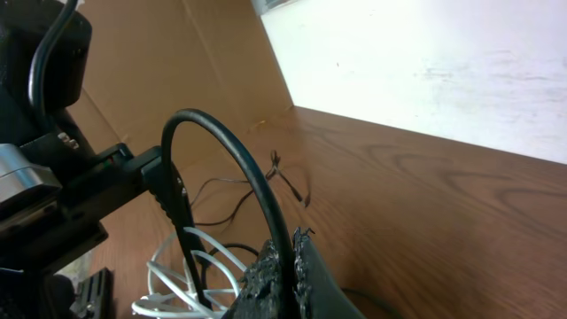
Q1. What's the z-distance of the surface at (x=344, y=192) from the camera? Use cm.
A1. approximately 57.7 cm

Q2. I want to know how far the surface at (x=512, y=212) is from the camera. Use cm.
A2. approximately 40.4 cm

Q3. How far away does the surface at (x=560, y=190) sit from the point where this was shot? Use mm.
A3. approximately 405 mm

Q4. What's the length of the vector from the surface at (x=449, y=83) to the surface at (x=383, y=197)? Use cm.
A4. approximately 24.3 cm

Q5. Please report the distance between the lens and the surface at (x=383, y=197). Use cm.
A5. approximately 52.4 cm

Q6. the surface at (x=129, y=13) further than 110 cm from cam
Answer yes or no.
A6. no

